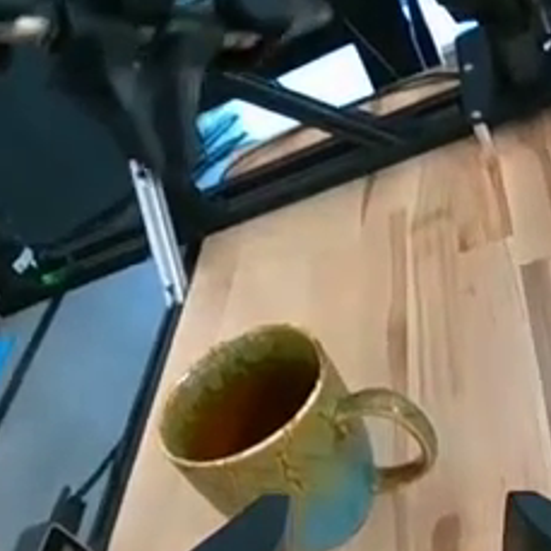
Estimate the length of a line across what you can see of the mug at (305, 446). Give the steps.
Actual size ≈ 12.7 cm
Edge pixels: (211, 352), (368, 508)
Size in pixels = sqrt((368 - 211)^2 + (508 - 352)^2) = 221 px
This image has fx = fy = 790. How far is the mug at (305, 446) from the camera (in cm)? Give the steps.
Depth = focal length * actual size / size in pixels = 790 * 12.7 / 221 = 45.4 cm
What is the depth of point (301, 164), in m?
0.816
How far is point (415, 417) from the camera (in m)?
0.387
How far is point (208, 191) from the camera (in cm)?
84.6
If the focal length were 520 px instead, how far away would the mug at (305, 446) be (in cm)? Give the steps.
Depth = focal length * actual size / size in pixels = 520 * 12.7 / 221 = 29.9 cm
